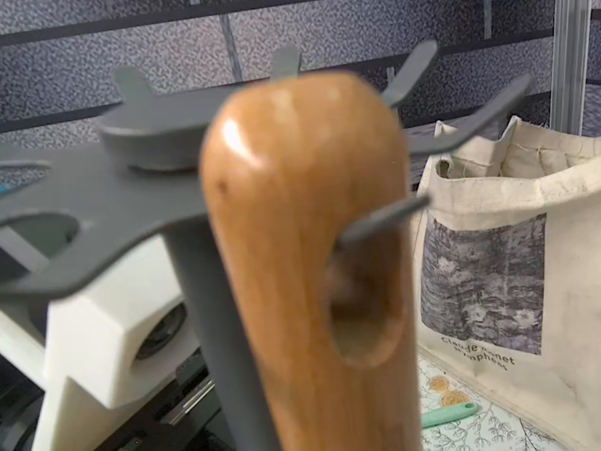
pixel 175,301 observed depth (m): 0.11
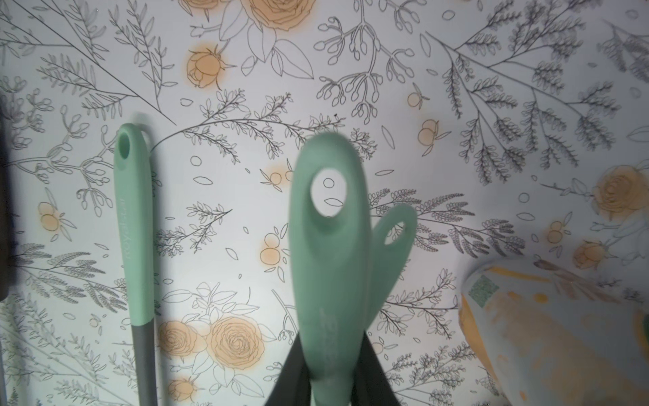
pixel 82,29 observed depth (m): 0.12
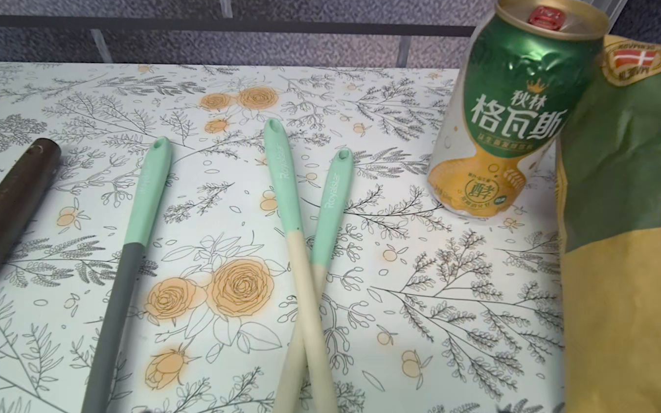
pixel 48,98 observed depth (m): 0.32
